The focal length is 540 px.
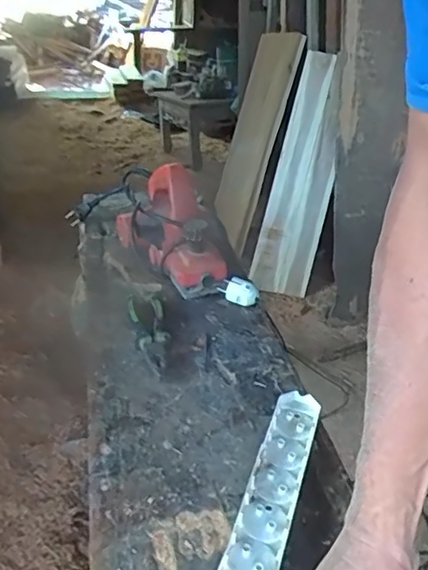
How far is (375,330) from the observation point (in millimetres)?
372

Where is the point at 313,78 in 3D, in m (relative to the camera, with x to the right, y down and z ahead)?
(0.291, -0.605, 1.547)

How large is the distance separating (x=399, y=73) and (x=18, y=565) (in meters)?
1.432

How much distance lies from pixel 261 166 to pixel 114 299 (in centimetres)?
102.6

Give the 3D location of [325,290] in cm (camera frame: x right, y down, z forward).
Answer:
(35.7, 1.7, 171.5)

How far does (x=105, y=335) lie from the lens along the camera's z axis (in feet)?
2.524

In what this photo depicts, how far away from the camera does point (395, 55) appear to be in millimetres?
1447

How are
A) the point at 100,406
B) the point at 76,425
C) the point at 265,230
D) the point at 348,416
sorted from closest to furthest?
the point at 100,406 → the point at 76,425 → the point at 348,416 → the point at 265,230

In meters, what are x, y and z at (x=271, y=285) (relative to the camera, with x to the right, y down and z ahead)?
(0.184, 0.002, 1.698)

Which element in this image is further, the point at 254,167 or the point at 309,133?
the point at 254,167

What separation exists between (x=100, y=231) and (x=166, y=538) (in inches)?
25.57

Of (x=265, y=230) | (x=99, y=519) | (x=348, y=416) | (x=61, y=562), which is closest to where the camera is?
(x=99, y=519)

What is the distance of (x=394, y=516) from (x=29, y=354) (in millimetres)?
1096

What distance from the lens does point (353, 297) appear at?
5.167 feet

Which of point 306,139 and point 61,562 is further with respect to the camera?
point 306,139

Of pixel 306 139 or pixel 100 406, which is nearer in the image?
pixel 100 406

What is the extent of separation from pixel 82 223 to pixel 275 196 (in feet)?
2.502

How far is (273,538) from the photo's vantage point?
0.480 m

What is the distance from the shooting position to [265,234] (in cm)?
167.0

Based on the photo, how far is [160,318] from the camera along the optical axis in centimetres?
74.6

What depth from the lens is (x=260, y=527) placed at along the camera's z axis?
0.489 meters

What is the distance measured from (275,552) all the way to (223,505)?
0.069m

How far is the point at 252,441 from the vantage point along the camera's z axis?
22.97 inches
